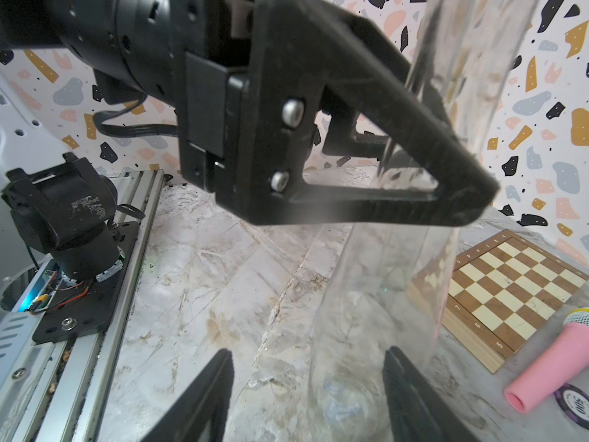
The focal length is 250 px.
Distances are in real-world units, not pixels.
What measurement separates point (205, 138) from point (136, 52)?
6.3 centimetres

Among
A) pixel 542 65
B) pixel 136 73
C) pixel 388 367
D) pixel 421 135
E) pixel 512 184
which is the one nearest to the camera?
pixel 421 135

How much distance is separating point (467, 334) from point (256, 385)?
0.25 meters

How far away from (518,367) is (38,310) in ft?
1.87

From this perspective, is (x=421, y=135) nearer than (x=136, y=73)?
Yes

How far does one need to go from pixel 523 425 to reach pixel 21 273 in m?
0.63

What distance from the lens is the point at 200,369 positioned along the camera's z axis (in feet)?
0.90

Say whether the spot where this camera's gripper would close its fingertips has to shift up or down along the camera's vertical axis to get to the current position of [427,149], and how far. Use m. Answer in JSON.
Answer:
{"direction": "up", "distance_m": 0.069}

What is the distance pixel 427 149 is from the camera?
67mm

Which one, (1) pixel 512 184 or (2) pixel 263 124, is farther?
(1) pixel 512 184

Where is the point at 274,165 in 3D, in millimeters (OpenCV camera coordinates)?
(-6, -16, 77)

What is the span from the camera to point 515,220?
51.9 centimetres

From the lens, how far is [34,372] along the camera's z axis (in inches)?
10.57

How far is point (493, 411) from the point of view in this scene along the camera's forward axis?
0.24 metres

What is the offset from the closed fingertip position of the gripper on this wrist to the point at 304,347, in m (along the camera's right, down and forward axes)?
(0.006, 0.088, 0.195)

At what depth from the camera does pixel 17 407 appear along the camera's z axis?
0.803 ft

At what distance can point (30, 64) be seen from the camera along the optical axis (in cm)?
47.9

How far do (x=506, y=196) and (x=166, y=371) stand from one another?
0.70 m

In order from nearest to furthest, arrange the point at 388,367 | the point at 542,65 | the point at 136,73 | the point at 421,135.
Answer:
the point at 421,135 < the point at 388,367 < the point at 136,73 < the point at 542,65

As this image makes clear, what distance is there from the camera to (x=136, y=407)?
247mm

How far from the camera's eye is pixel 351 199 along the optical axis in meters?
0.08

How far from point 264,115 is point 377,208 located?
0.04 metres

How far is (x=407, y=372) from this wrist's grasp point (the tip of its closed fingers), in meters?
0.04

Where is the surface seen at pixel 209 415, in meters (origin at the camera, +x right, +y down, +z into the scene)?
(-0.026, 0.055, 0.077)

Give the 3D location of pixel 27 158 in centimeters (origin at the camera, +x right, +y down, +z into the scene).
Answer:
(-27.0, -5.9, 26.8)

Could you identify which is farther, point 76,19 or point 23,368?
point 23,368

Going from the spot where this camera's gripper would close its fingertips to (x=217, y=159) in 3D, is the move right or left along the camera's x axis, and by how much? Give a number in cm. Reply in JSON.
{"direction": "left", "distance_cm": 3.3}
